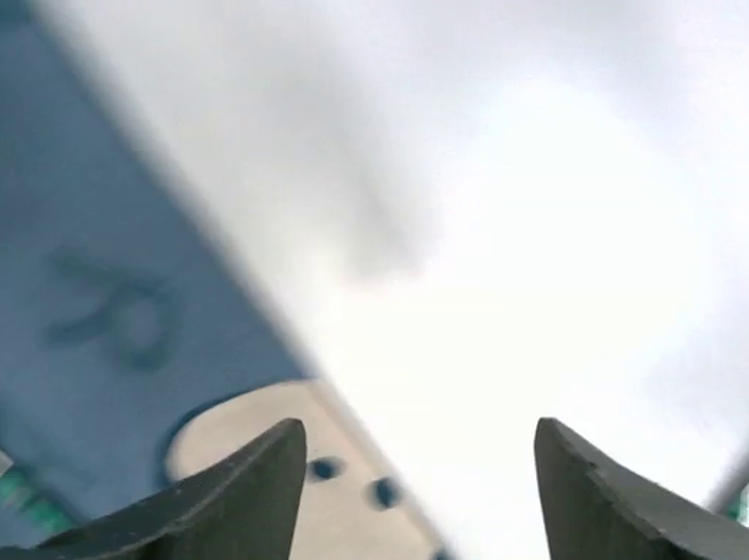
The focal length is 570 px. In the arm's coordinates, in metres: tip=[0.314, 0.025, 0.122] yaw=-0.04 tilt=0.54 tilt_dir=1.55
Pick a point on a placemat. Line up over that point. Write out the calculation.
Placemat: pixel (119, 339)
Where the gripper would land: (424, 317)
Gap right in the picture ≈ -0.135 m
Gap up in the picture ≈ -0.010 m
Picture right, in the arm's axes = (cos(yaw), sin(yaw)) = (cos(-0.04), sin(-0.04)) = (0.999, -0.040)
Picture up, in the arm's axes = (-sin(yaw), cos(yaw)) = (0.040, 0.999)
Move = gap right * picture right + gap up * picture up = -0.135 * (0.999, -0.040) + (-0.010) * (0.040, 0.999) = (-0.135, -0.005) m
Goal = tip + move = (0.314, 0.025) + (-0.135, -0.005) = (0.179, 0.020) m
Distance to move = sqrt((-0.135)^2 + (-0.005)^2) = 0.135 m
Lined up before moving (within 0.02 m)? 0.135 >= 0.02, so no
